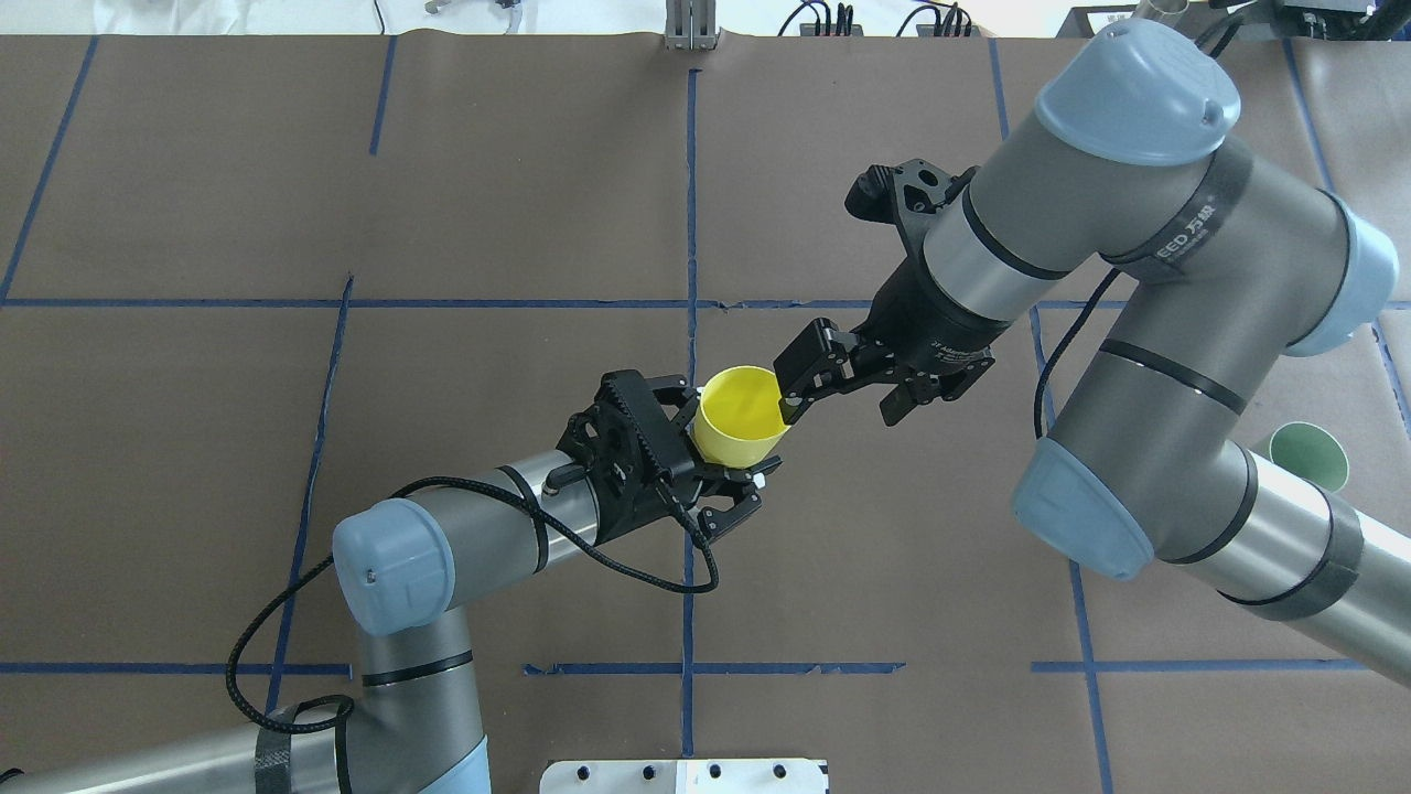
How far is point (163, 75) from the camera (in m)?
1.016
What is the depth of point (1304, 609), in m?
0.407
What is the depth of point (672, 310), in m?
0.892
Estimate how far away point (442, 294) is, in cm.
89.6
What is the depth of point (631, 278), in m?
0.908
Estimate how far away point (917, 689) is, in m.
0.753
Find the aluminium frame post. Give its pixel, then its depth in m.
(689, 24), 0.991 m
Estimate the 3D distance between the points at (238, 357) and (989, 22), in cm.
112.5
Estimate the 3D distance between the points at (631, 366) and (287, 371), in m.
0.384
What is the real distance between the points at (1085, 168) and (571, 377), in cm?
60.7
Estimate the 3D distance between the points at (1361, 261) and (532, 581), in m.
0.691
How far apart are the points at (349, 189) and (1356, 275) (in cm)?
96.5
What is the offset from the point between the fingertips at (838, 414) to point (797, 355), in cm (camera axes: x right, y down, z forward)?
-4.1, -4.1, -8.3
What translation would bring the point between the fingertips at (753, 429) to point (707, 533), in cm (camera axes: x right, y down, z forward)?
-3.9, 7.2, -8.9
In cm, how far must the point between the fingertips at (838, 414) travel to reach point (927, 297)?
16.7
